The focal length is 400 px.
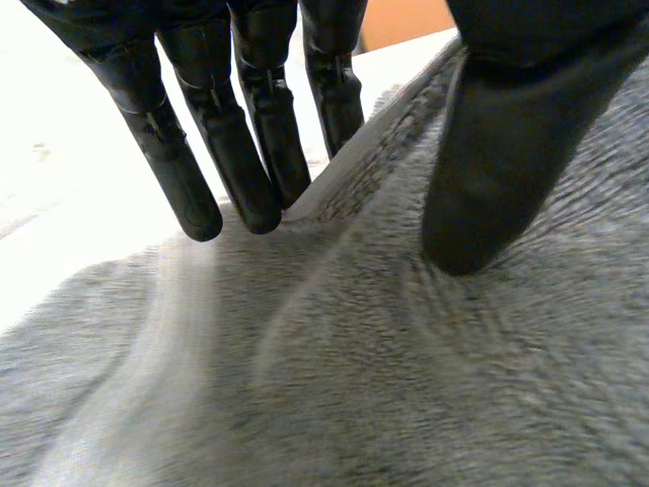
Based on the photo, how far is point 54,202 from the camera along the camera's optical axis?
0.557 meters

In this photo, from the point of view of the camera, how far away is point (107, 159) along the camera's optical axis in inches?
24.38

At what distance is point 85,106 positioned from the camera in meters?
0.590

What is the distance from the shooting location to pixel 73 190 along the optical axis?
57.7 centimetres

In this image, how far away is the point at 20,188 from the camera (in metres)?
0.525

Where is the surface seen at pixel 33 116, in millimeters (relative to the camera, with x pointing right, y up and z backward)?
(-396, 178, -535)

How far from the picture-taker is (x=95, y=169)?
60.3 centimetres

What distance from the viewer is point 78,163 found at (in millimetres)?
583

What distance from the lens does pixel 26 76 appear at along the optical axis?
1.732 ft

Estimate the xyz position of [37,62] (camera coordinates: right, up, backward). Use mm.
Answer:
(-393, 251, -538)

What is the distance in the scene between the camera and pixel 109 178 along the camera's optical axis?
0.598 meters

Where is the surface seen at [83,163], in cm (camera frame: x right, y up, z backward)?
(-36.0, 12.4, -58.9)
